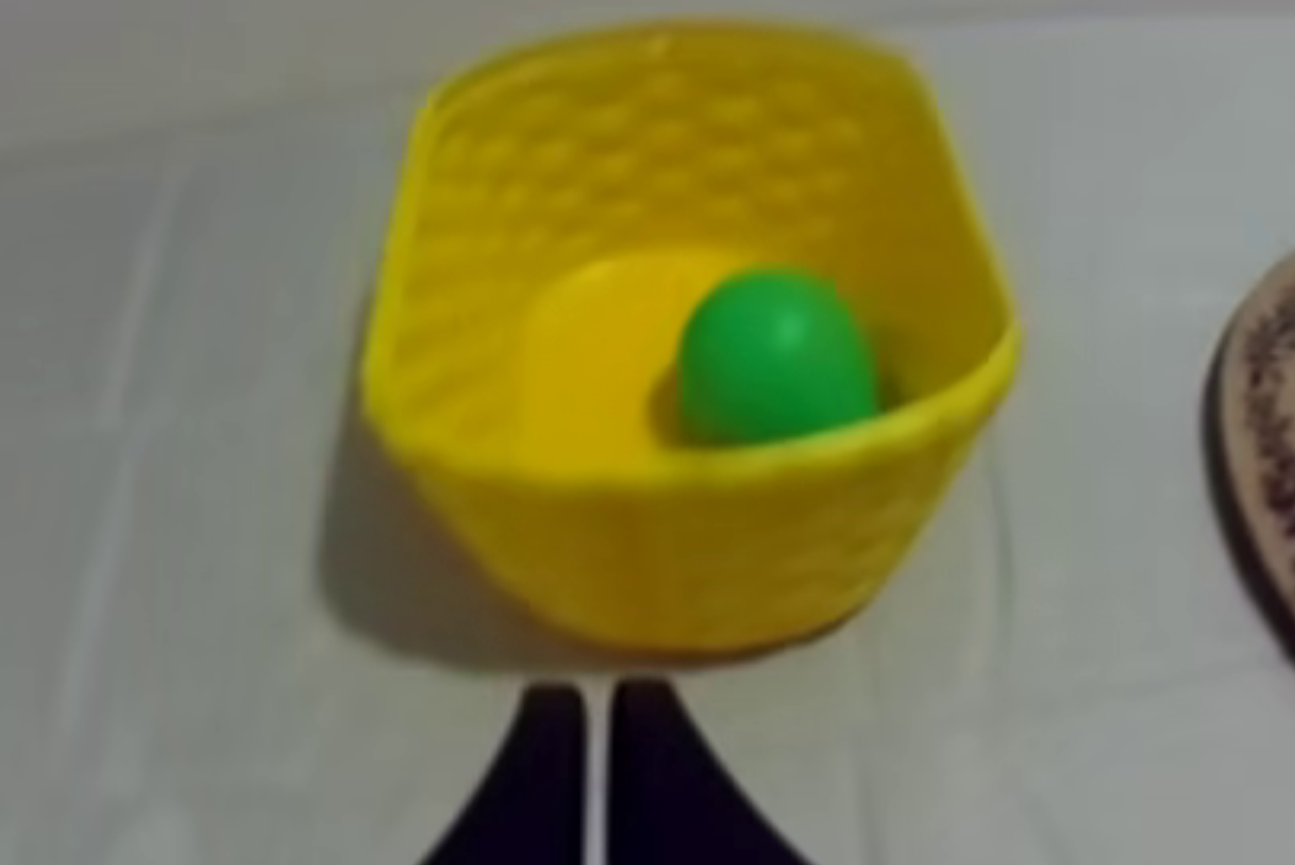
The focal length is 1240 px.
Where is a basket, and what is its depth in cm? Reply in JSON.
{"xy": [690, 541], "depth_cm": 33.8}
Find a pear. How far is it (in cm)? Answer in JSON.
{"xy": [776, 352], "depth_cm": 41.1}
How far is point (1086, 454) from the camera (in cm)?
44.9
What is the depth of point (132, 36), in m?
0.622
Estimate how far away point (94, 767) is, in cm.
40.8
